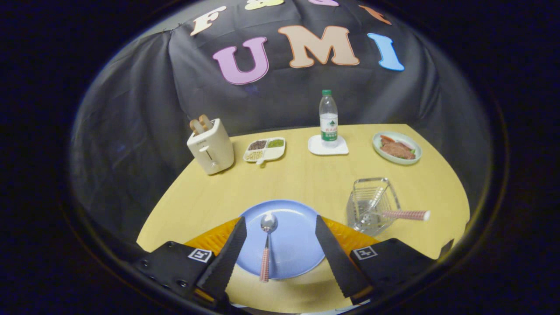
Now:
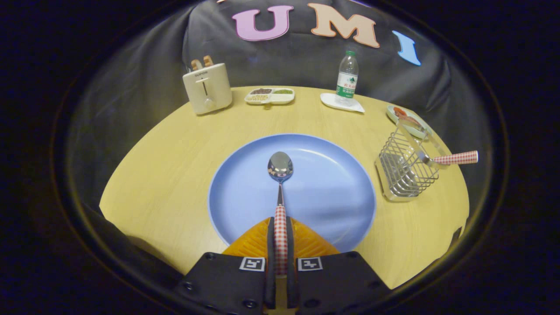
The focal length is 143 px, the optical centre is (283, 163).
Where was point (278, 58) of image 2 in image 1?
[266, 103]
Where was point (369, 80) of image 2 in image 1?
[355, 107]
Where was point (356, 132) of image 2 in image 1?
[337, 181]
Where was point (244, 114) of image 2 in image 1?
[245, 174]
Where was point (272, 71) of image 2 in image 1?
[264, 117]
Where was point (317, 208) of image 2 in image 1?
[296, 251]
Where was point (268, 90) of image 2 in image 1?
[263, 143]
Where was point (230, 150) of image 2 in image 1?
[239, 211]
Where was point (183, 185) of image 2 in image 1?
hidden
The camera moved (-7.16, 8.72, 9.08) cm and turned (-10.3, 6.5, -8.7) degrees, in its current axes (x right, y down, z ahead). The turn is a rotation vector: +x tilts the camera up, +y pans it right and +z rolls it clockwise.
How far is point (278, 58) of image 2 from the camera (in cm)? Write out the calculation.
Match in image 1: (266, 103)
Lens distortion: too large to triangulate
Depth ≈ 50.3 cm
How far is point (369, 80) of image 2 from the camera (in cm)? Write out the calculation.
Match in image 1: (355, 107)
Lens distortion: too large to triangulate
Depth ≈ 49.1 cm
